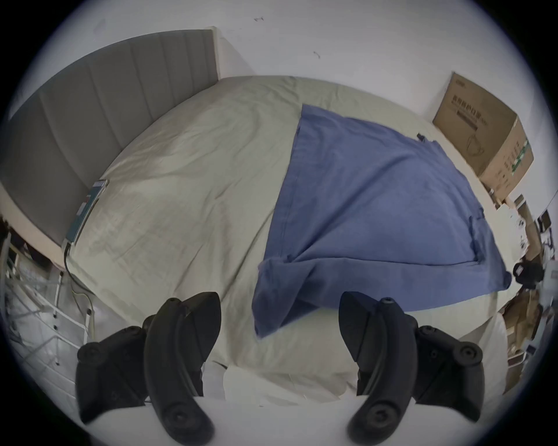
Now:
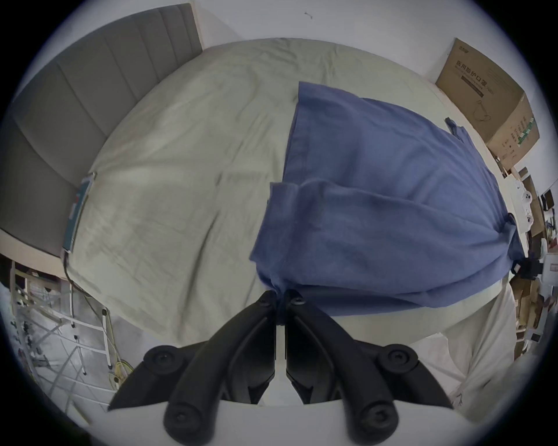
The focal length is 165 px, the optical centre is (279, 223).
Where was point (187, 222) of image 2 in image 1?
[182, 239]
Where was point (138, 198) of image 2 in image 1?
[144, 212]
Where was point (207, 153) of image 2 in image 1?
[207, 185]
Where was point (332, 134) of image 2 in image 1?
[312, 178]
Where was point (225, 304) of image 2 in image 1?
hidden
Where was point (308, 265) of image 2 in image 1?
[274, 285]
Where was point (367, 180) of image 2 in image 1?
[337, 219]
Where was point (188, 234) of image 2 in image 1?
[182, 249]
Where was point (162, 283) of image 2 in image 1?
[154, 285]
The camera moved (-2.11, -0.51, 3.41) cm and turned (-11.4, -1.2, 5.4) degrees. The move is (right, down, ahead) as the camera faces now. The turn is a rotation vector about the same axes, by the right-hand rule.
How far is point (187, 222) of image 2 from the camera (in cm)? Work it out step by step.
In image 1: (182, 239)
Lens distortion: too large to triangulate
Depth by eye ≈ 14.7 cm
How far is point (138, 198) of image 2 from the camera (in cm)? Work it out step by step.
In image 1: (144, 212)
Lens distortion: too large to triangulate
Depth by eye ≈ 15.9 cm
